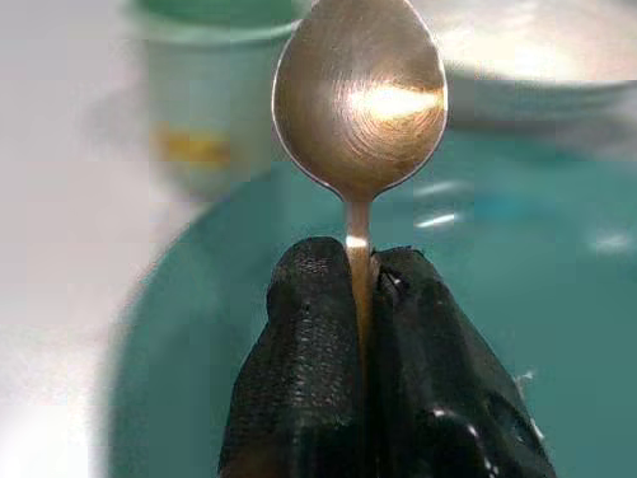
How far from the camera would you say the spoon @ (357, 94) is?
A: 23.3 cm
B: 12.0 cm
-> B
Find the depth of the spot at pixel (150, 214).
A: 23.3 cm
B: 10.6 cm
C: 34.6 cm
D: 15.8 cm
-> A
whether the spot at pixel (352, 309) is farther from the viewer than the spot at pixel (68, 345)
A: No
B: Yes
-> A
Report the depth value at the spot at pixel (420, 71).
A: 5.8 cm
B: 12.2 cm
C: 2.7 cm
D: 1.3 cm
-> B
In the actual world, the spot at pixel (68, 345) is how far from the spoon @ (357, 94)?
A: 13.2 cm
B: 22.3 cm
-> A
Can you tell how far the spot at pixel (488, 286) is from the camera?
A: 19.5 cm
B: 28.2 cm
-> A
